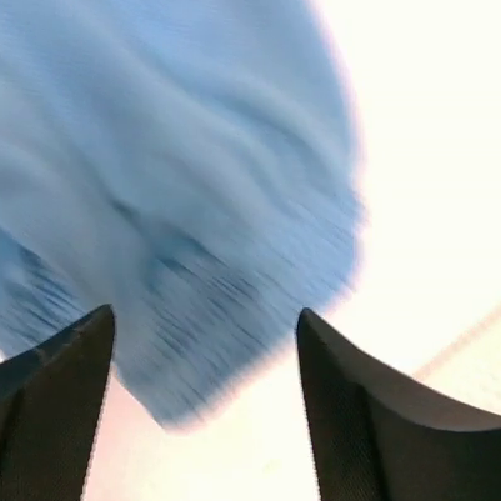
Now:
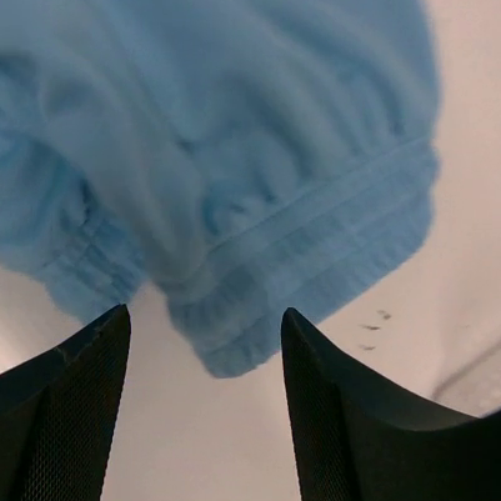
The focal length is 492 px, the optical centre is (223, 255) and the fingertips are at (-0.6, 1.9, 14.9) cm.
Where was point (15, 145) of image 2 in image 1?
out of view
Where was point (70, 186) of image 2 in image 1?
[13, 257]
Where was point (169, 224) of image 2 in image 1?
[113, 282]
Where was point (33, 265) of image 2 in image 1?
out of view
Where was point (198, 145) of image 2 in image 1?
[135, 208]
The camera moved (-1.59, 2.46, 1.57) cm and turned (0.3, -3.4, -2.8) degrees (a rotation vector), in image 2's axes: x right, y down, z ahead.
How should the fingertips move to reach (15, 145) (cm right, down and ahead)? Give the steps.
Match in image 1: out of view, so can't triangulate
Depth ≈ 17.0 cm
Right of the camera = (x - centre x) · depth / focal length = (15 - 223) · 17.0 / 492 = -7.2 cm
Down from the camera = (y - centre y) · depth / focal length = (145 - 255) · 17.0 / 492 = -3.8 cm
Offset = (right, down, depth) - fingertips = (-7.2, -3.8, 17.0) - (-0.6, 1.9, 14.9) = (-6.6, -5.7, 2.1) cm
Between the fingers? no
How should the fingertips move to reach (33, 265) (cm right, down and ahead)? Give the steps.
Match in image 1: out of view, so can't triangulate
Depth ≈ 17.9 cm
Right of the camera = (x - centre x) · depth / focal length = (33 - 223) · 17.9 / 492 = -6.9 cm
Down from the camera = (y - centre y) · depth / focal length = (265 - 255) · 17.9 / 492 = 0.4 cm
Offset = (right, down, depth) - fingertips = (-6.9, 0.4, 17.9) - (-0.6, 1.9, 14.9) = (-6.3, -1.5, 3.0) cm
Between the fingers? no
